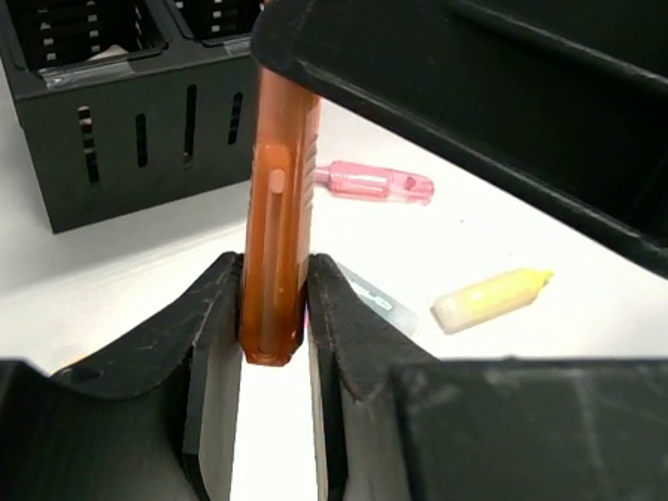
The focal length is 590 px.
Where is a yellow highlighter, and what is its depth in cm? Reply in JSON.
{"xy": [510, 291], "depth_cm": 41.7}
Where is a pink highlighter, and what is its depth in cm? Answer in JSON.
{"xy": [348, 179], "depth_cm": 45.9}
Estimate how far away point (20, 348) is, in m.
0.342
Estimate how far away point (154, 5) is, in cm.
34.7
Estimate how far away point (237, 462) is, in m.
0.085
